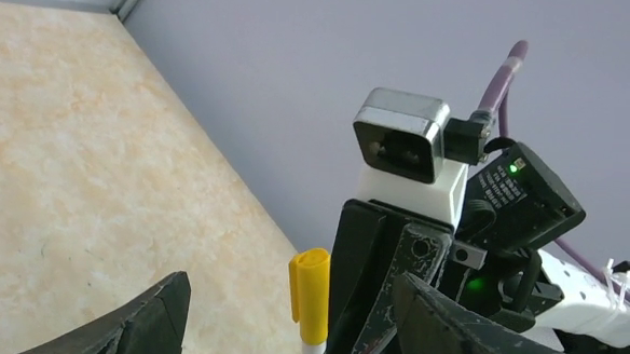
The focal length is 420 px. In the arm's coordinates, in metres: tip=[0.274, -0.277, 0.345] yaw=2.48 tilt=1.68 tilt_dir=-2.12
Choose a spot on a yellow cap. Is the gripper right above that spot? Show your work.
Yellow cap: at (310, 267)
Where the gripper would land: (293, 283)
Gap right in the image ≈ -0.002 m
Gap up in the image ≈ -0.002 m
Image right, in the arm's axes = (cos(yaw), sin(yaw)) = (cos(2.48), sin(2.48)) = (-0.789, 0.614)
Image up, in the arm's axes = (-sin(yaw), cos(yaw)) = (-0.614, -0.789)
Move = gap right × image right + gap up × image up = -0.002 × (-0.789, 0.614) + (-0.002) × (-0.614, -0.789) = (0.003, 0.000) m
Target = tip + move = (0.274, -0.277) + (0.003, 0.000) = (0.277, -0.277) m
Distance to move = √(0.003² + 0.000²) = 0.003 m
Lined up (within 0.02 m)? 0.003 < 0.02, so yes
